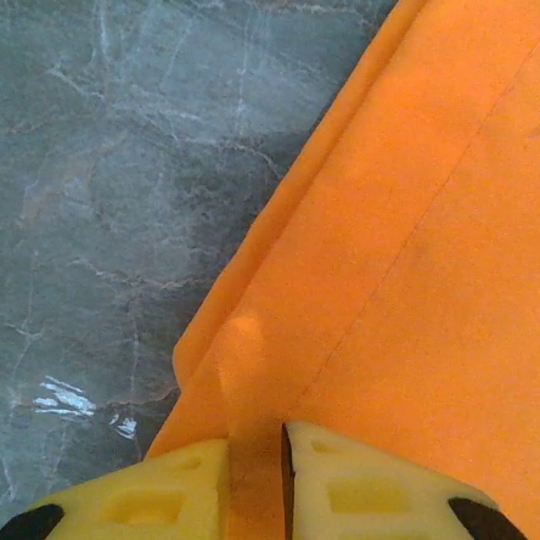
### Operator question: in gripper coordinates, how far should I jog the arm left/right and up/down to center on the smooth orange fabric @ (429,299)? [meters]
The gripper should go 0.035 meters right and 0.025 meters up.

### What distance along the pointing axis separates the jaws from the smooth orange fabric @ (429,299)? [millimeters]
Around 15 millimeters to go.

